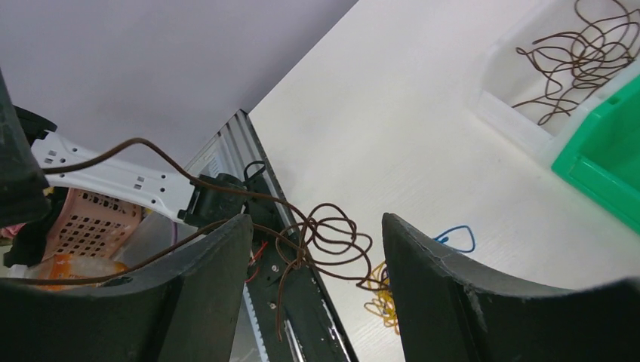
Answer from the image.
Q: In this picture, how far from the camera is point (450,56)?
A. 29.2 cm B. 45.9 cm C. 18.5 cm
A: B. 45.9 cm
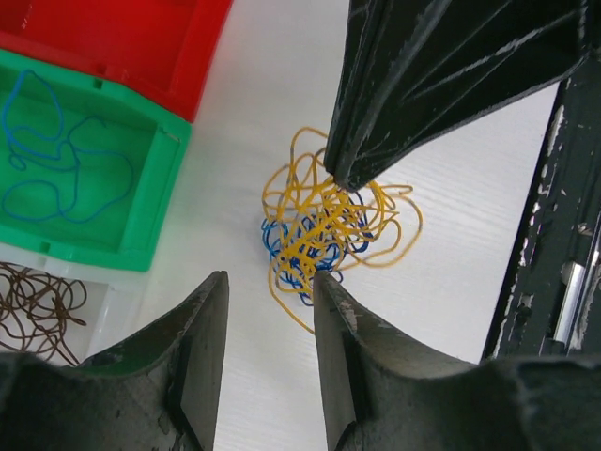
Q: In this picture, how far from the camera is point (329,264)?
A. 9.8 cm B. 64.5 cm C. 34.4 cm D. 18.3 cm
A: C. 34.4 cm
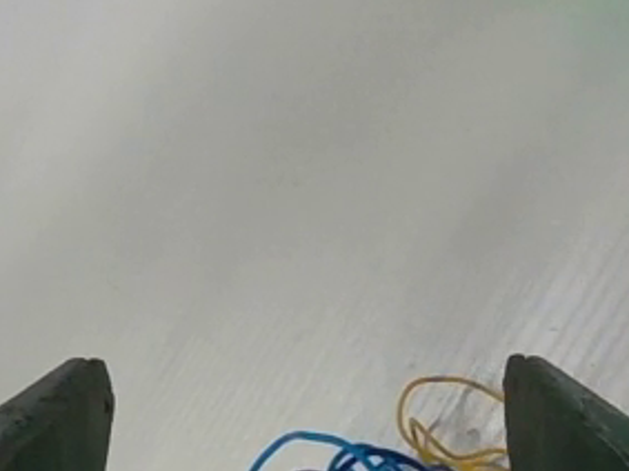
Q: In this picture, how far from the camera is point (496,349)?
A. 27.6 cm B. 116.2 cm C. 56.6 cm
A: A. 27.6 cm
